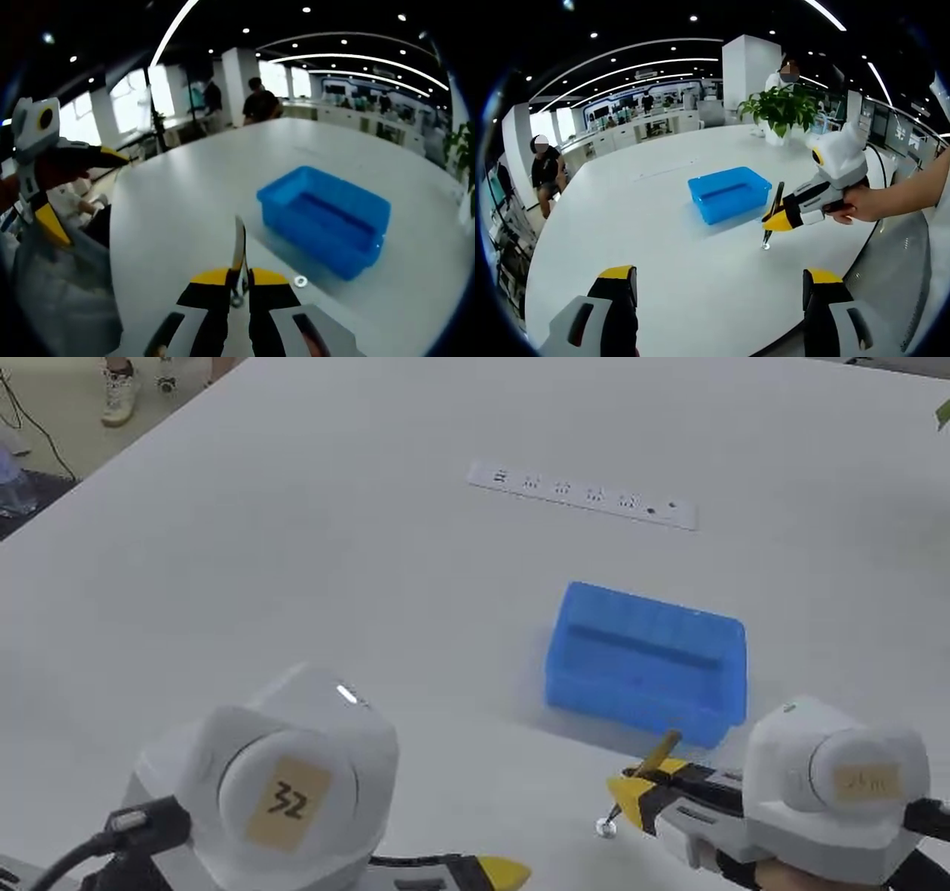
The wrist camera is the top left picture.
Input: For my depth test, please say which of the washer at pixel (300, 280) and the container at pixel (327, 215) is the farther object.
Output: The container.
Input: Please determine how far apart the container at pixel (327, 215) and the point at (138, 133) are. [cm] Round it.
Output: That's roughly 102 cm.
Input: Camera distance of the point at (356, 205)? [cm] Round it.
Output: Estimated at 19 cm.
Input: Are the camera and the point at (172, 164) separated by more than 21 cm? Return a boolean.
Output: True
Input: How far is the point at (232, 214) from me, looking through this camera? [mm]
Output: The point at (232, 214) sits about 258 mm away.
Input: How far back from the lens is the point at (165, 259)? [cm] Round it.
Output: It's about 19 cm away.
